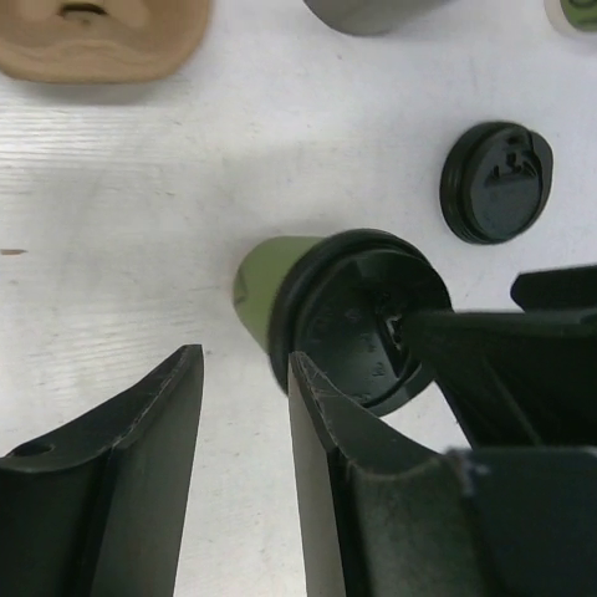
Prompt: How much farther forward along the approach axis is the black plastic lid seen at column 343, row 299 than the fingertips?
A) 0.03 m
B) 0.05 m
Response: B

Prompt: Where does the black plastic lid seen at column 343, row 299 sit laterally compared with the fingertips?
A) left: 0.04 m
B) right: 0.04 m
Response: B

